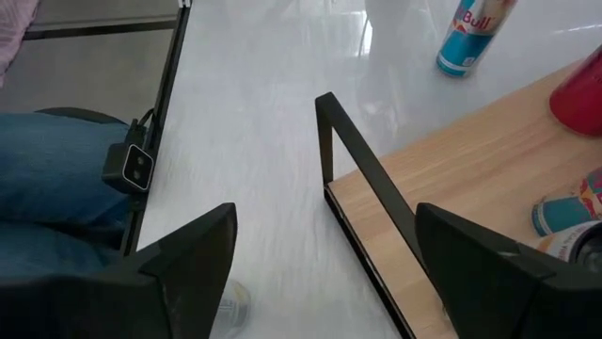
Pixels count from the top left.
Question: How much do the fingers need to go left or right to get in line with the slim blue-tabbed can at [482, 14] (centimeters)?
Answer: 18.0 cm right

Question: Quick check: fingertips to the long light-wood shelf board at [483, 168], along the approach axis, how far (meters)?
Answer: 0.176 m

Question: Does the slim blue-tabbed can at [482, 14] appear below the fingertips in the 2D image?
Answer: no

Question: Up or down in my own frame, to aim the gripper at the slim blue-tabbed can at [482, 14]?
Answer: up

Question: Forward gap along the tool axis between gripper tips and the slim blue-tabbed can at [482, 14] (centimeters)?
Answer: 25.9 cm

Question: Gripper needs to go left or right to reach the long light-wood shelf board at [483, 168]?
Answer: right

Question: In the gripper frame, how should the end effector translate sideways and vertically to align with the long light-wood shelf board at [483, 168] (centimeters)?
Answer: 16.4 cm right, 4.5 cm down

